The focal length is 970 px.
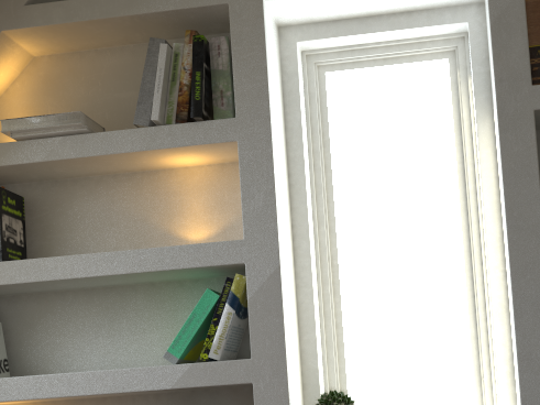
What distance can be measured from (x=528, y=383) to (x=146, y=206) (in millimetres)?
1227

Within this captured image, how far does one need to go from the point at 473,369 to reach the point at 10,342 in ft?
4.49

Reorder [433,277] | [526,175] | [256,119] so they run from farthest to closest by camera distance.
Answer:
[433,277] → [256,119] → [526,175]

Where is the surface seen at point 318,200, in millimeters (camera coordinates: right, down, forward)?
(144, -4, 2894)

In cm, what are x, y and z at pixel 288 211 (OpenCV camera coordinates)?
(5, 3, 279)

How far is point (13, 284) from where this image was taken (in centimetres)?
274

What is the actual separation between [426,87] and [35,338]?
1.39 meters

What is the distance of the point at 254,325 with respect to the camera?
8.43 ft

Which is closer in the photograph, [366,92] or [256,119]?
[256,119]

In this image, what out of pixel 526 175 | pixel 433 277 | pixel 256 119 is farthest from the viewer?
pixel 433 277

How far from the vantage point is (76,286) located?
2.86 meters

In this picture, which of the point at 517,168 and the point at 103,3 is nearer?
the point at 517,168

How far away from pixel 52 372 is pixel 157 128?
79 cm

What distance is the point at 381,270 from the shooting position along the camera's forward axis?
289 cm

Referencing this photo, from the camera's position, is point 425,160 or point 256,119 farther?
point 425,160

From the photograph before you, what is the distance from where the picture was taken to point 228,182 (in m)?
2.87

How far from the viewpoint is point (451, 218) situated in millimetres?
2875

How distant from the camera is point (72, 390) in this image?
2640 millimetres

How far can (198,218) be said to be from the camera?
2.87 metres

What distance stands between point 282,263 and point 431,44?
83 centimetres

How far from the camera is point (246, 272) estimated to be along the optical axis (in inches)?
102

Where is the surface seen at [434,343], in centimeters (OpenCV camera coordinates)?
(49, 41, 281)

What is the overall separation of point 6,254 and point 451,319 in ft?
4.24
